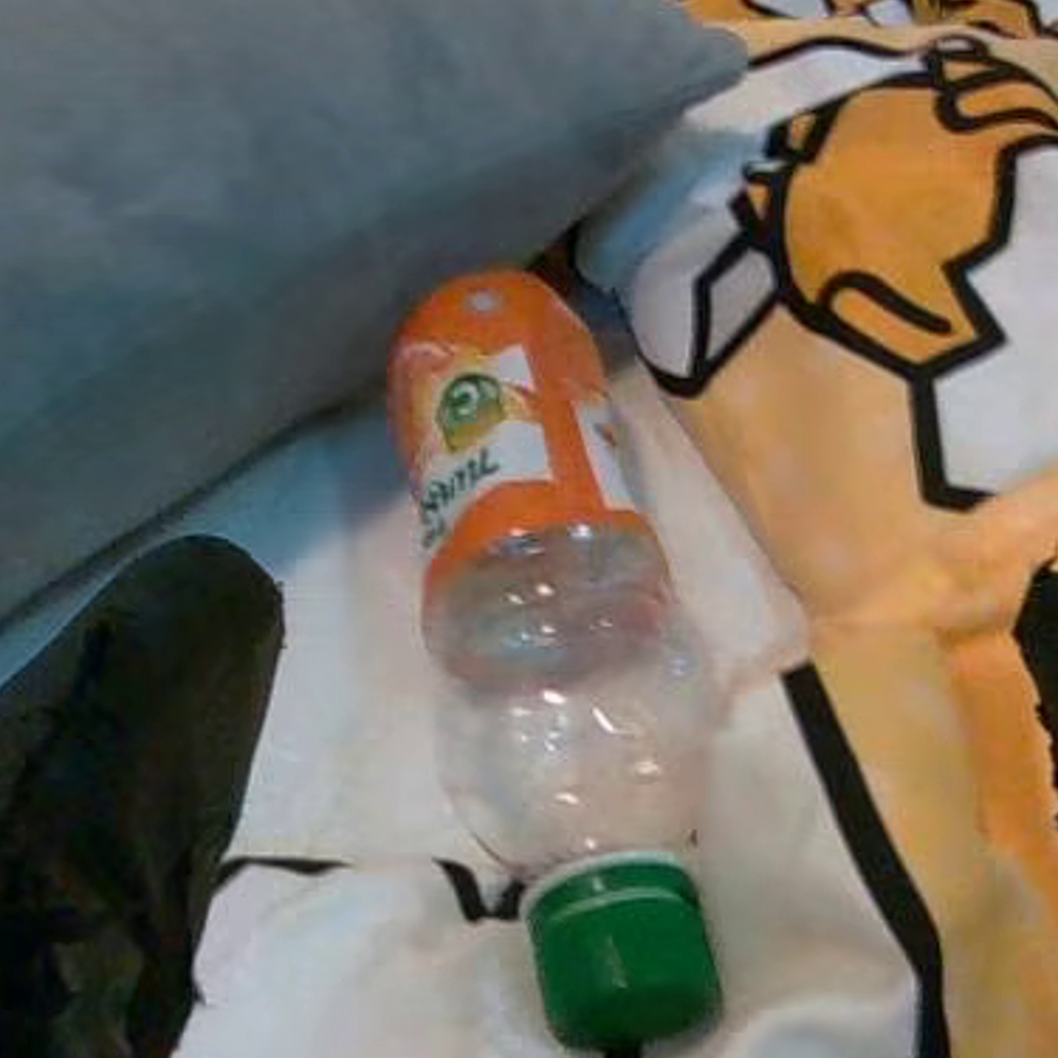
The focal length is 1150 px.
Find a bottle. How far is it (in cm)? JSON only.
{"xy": [557, 633], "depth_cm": 23.7}
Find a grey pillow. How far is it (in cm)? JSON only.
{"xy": [80, 148], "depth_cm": 23.1}
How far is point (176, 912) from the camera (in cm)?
7.7
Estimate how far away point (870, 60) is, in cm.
32.9
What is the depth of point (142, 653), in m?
0.08
